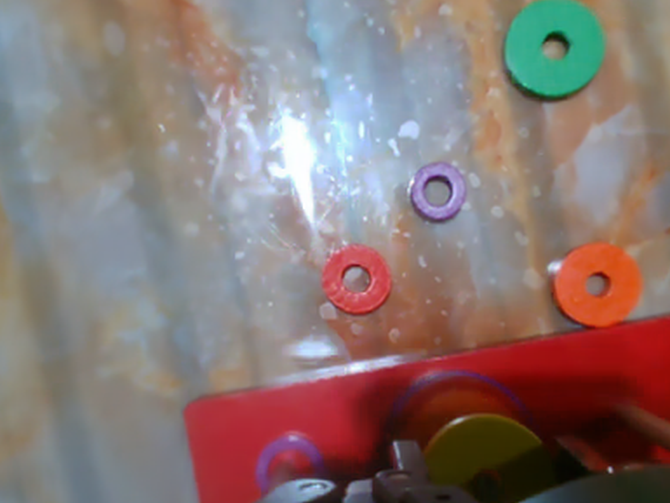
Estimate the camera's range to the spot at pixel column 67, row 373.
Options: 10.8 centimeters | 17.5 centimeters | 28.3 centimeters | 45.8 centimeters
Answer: 28.3 centimeters
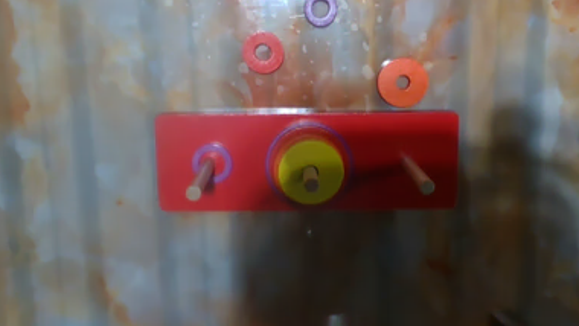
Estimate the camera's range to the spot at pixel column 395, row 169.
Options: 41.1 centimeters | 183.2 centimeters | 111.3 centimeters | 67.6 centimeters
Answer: 41.1 centimeters
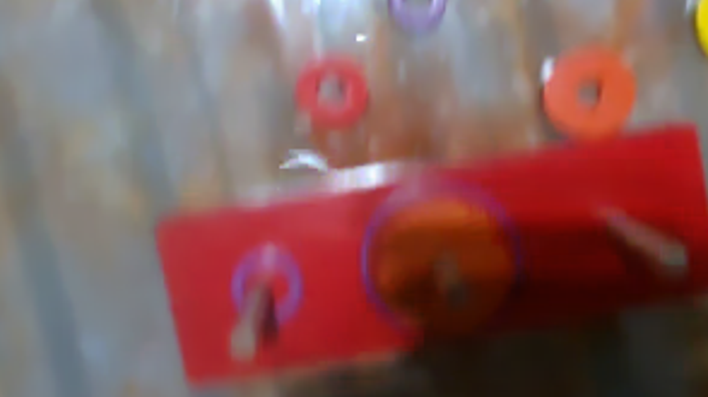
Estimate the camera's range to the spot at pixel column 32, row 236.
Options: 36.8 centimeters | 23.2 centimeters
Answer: 36.8 centimeters
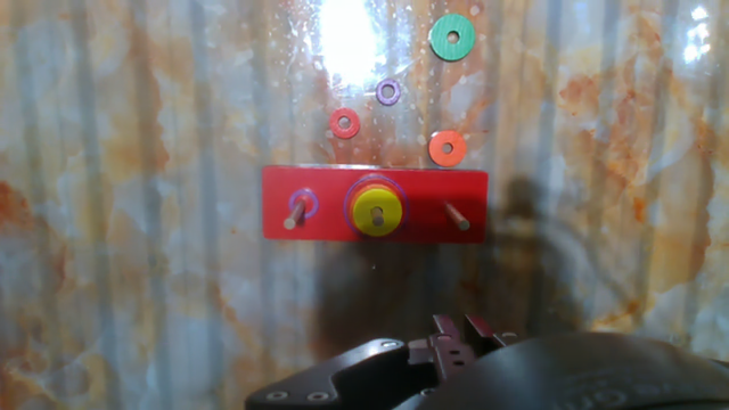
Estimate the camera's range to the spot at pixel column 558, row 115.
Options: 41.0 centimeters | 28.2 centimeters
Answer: 41.0 centimeters
